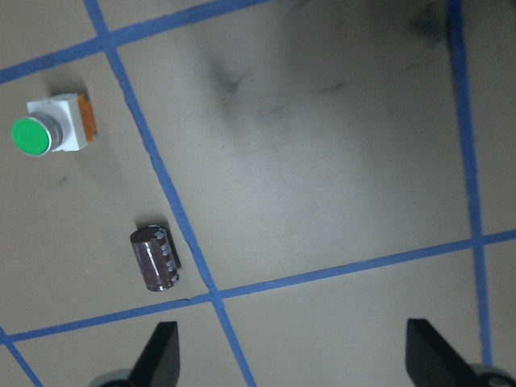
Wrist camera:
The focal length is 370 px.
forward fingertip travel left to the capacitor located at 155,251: 15.1 cm.
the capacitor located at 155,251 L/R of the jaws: Left.
